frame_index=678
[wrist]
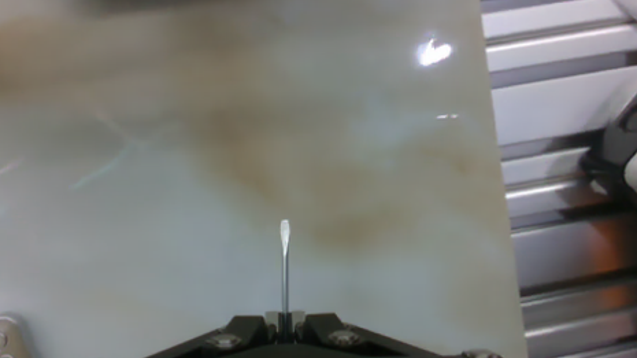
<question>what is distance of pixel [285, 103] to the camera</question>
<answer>That's 31.9 cm.</answer>
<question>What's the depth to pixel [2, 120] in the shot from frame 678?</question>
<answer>Maybe 29.9 cm.</answer>
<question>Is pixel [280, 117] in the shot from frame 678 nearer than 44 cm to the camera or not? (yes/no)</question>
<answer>Yes</answer>
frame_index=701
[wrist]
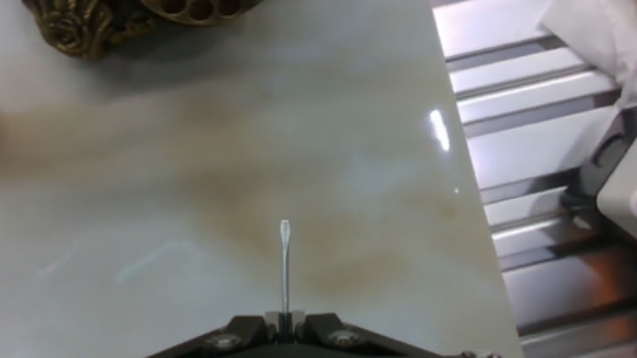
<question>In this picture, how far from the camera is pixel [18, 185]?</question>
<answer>33.8 cm or so.</answer>
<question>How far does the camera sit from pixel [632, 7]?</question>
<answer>I'd say 36.5 cm.</answer>
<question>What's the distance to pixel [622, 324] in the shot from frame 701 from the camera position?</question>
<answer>About 37.3 cm from the camera.</answer>
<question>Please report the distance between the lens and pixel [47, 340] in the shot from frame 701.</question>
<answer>Estimated at 33.7 cm.</answer>
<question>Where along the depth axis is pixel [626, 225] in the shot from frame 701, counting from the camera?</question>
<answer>The depth is 32.4 cm.</answer>
